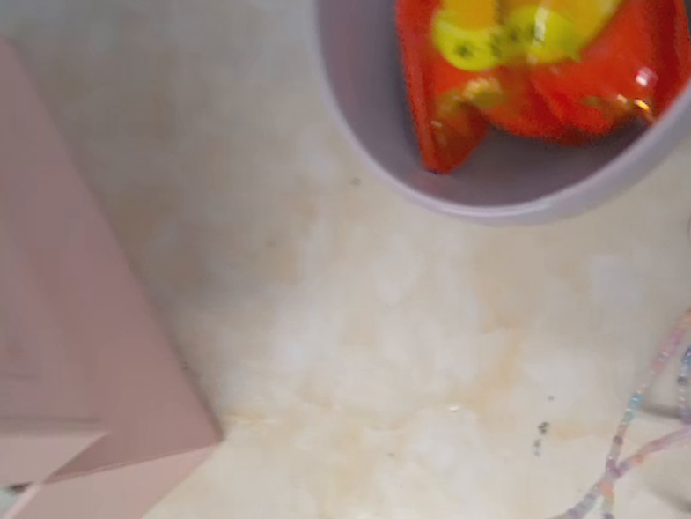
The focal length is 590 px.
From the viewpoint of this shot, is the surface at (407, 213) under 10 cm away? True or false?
false

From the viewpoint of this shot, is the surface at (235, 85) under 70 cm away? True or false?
true

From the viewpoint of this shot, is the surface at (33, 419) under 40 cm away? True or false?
true

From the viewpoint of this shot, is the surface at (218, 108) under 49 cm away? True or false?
true

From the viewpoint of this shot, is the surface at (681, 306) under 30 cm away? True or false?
true

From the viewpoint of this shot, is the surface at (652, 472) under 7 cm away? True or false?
false

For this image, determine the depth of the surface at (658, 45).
Its depth is about 14.5 cm.

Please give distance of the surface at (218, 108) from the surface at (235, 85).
That's roughly 1.2 cm.

